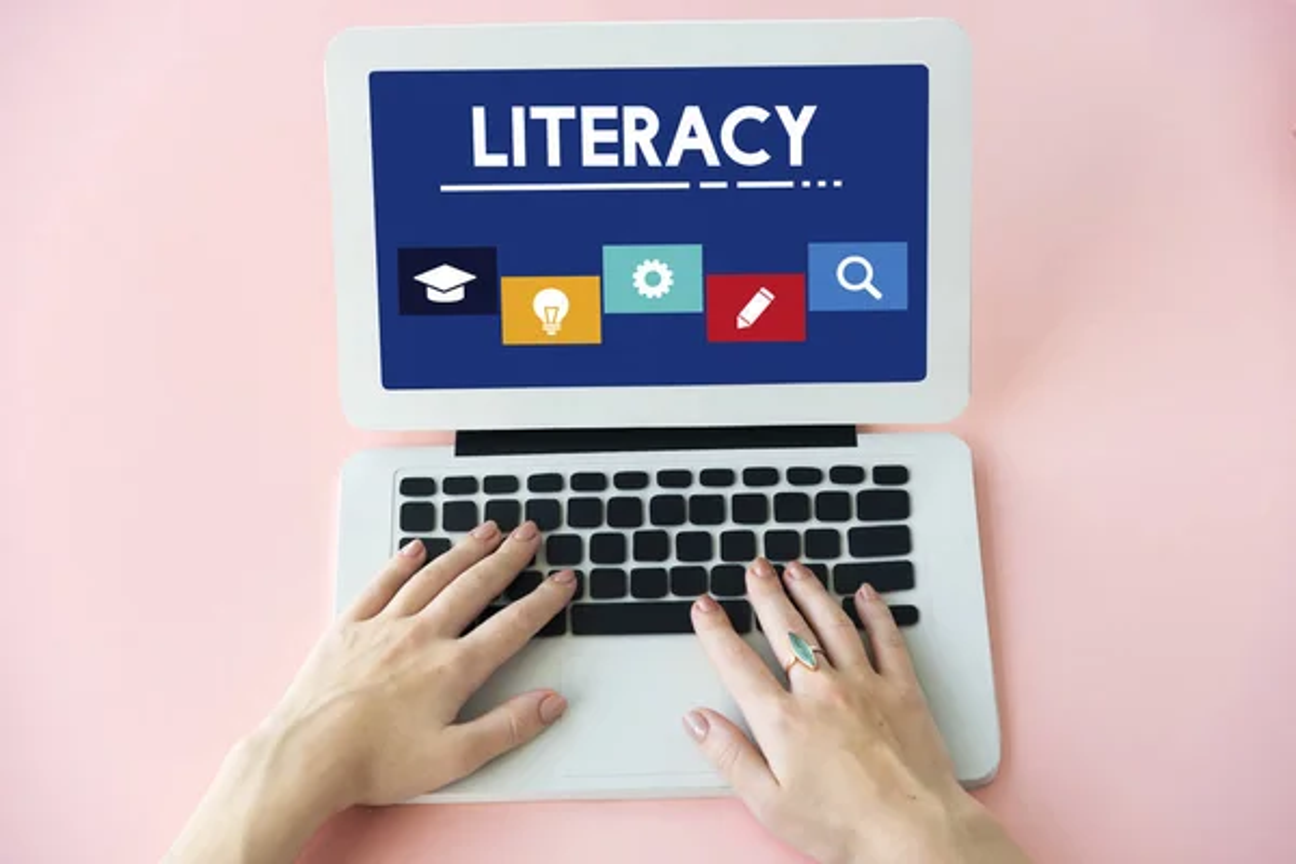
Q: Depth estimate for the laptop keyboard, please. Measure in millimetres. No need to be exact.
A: 656
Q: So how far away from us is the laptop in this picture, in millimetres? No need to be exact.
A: 666
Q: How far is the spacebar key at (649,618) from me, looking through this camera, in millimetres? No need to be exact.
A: 641
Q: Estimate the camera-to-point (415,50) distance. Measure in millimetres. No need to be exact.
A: 642
